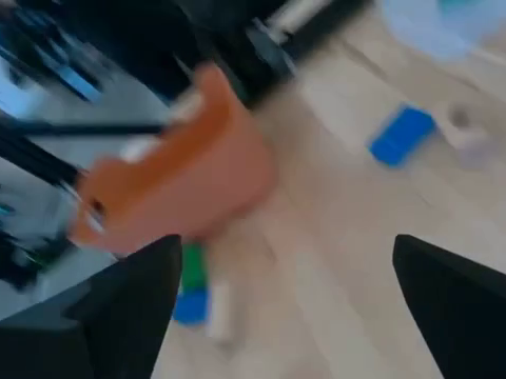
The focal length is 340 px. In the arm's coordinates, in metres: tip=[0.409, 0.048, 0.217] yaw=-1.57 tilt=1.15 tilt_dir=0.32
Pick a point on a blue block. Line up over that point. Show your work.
Blue block: at (411, 126)
Going straight down, the gripper lands at: (447, 368)
Offset right in the image ≈ 0.042 m, after correcting for the viewing angle (in raw pixels, the point is left of the landing spot)
Offset up in the image ≈ 0.217 m
Image right, in the arm's axes = (cos(yaw), sin(yaw)) = (cos(-1.57), sin(-1.57)) = (0.001, -1.000)
Image up, in the arm's axes = (-sin(yaw), cos(yaw)) = (1.000, 0.001)
Move = offset right × image right + offset up × image up = 0.042 × (0.001, -1.000) + 0.217 × (1.000, 0.001) = (0.217, -0.042) m
New position = tip + move = (0.409, 0.048) + (0.217, -0.042) = (0.626, 0.006) m
Distance to move = √(0.217² + (-0.042)²) = 0.221 m
Lined up already (within 0.02 m)? 0.221 ≥ 0.02, so no
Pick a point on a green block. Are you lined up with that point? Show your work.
Green block: at (193, 279)
Going straight down, the gripper lands at: (447, 368)
Offset right in the image ≈ -0.243 m
Offset up in the image ≈ 0.121 m
Image right, in the arm's axes = (cos(yaw), sin(yaw)) = (cos(-1.57), sin(-1.57)) = (0.001, -1.000)
Image up, in the arm's axes = (-sin(yaw), cos(yaw)) = (1.000, 0.001)
Move = offset right × image right + offset up × image up = -0.243 × (0.001, -1.000) + 0.121 × (1.000, 0.001) = (0.121, 0.243) m
New position = tip + move = (0.409, 0.048) + (0.121, 0.243) = (0.530, 0.291) m
Distance to move = √(0.121² + 0.243²) = 0.271 m
Lined up (within 0.02 m)? 0.271 ≥ 0.02, so no
